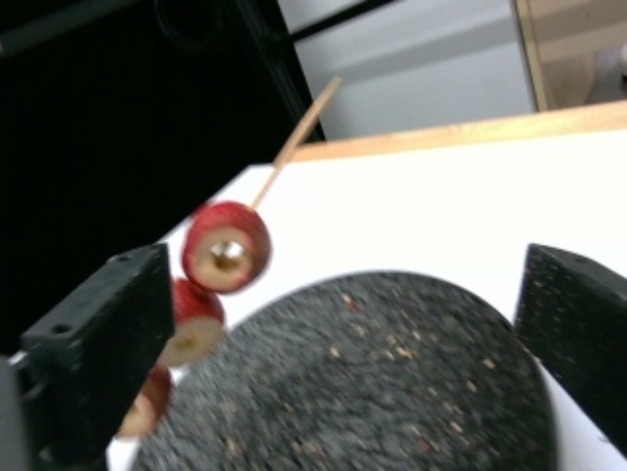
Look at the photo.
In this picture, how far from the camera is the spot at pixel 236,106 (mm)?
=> approx. 1573 mm
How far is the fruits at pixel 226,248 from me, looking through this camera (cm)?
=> approx. 14.5 cm
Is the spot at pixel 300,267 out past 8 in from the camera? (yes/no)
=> yes
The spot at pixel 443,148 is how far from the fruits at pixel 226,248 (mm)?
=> approx. 364 mm
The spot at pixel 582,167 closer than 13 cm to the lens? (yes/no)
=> no
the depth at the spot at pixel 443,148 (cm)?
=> approx. 45.3 cm
